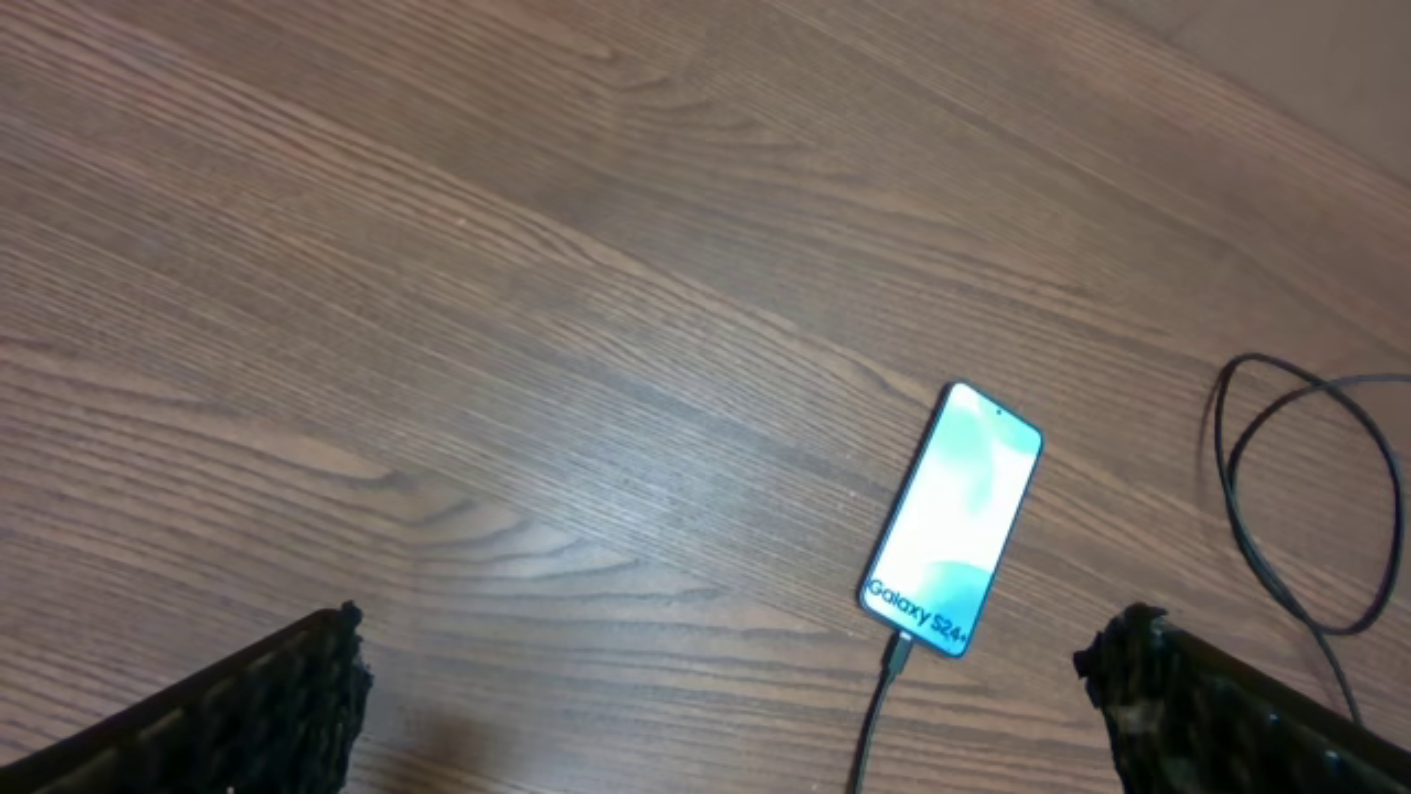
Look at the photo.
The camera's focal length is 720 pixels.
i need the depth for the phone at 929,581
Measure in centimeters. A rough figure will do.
42
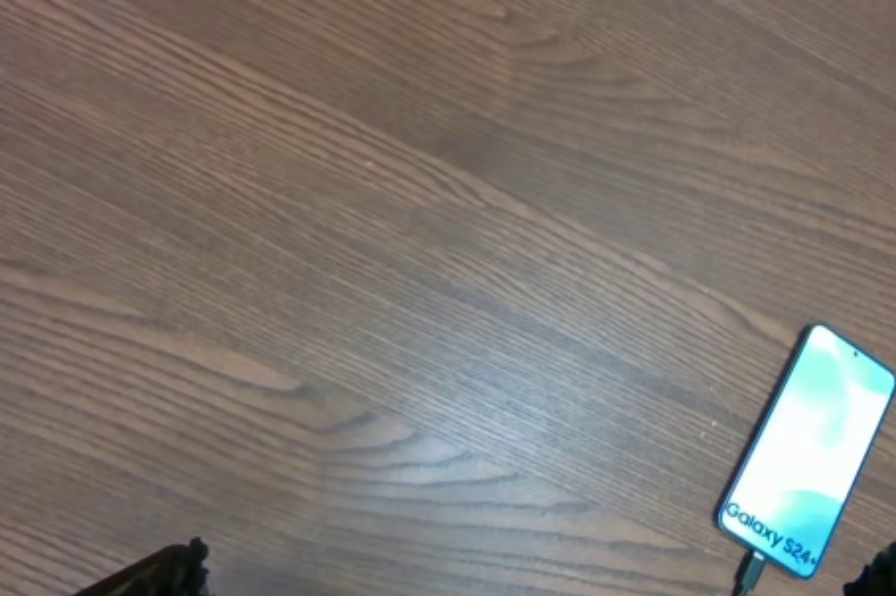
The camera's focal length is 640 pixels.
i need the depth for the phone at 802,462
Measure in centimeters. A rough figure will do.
42
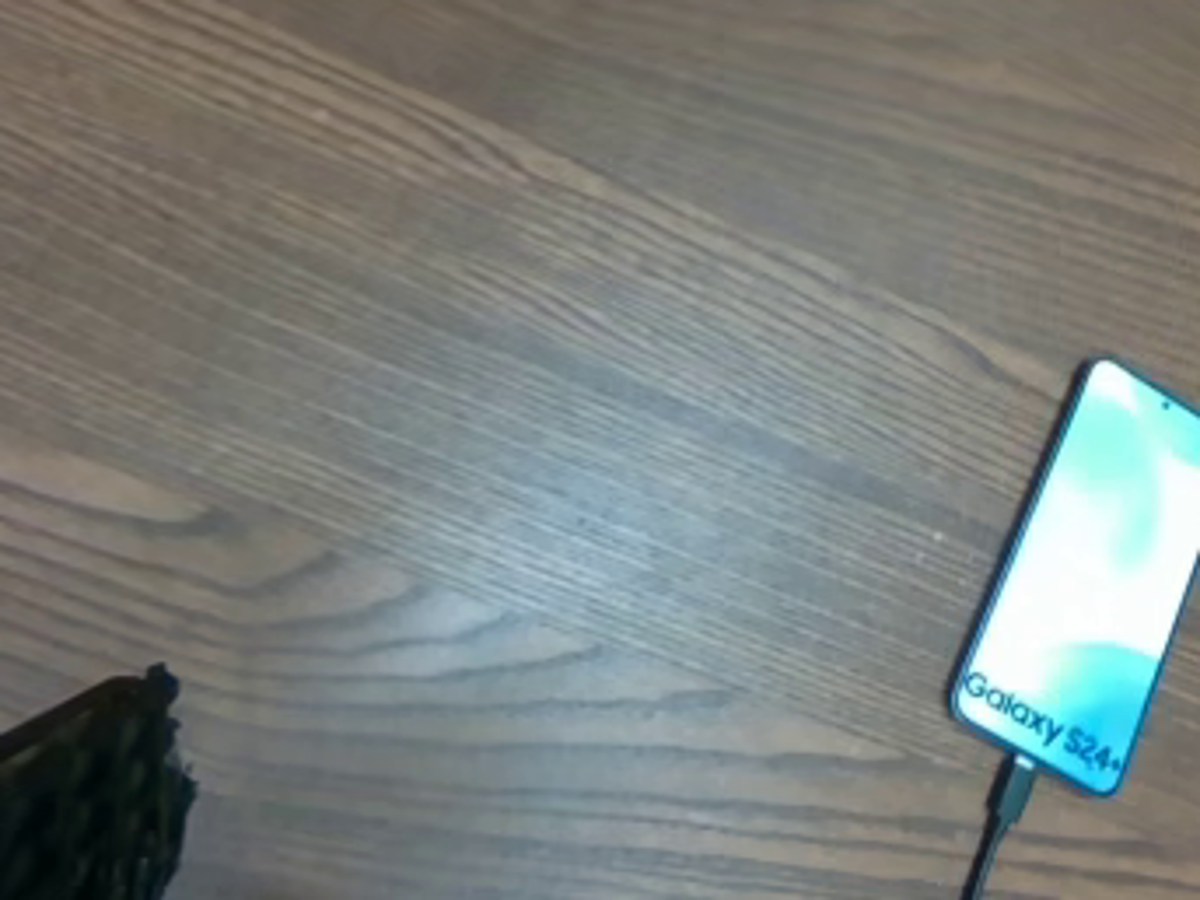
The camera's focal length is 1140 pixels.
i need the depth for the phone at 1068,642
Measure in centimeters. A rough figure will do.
43
